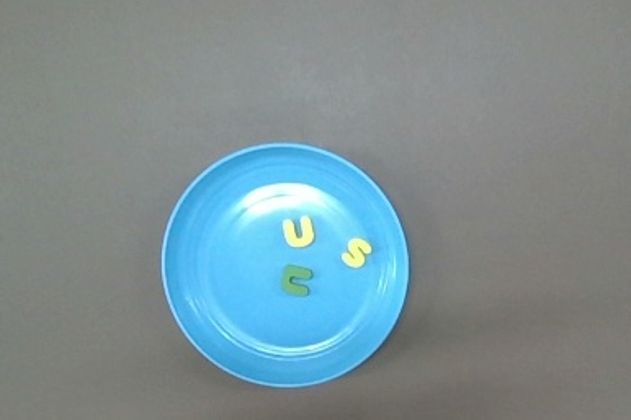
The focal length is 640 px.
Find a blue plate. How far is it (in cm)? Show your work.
Location: (286, 250)
Endpoints: (162, 265), (407, 265)
Apparent size = 407 - 162 = 245 px
True size ≈ 19.7 cm
Depth = focal length · true size / apparent size = 640 · 19.7 / 245 = 51.5 cm
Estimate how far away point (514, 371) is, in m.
0.558
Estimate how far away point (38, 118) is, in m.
0.505
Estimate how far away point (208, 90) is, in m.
0.508
